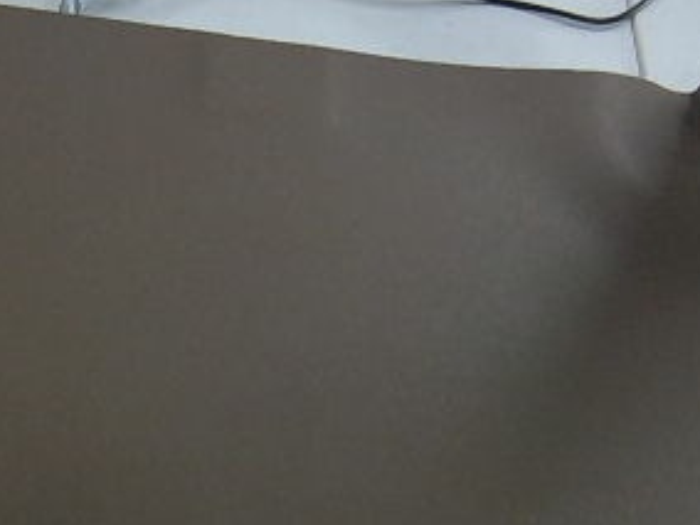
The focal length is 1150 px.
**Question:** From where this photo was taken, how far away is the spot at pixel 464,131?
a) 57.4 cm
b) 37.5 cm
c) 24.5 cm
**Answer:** b

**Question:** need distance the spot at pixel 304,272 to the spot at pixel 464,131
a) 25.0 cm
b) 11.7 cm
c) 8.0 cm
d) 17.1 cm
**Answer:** c

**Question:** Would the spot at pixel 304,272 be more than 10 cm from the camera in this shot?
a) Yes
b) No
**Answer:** a

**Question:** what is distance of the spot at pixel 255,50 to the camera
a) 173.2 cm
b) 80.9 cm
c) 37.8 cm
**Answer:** c

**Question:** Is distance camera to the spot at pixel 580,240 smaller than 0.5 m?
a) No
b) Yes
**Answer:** b

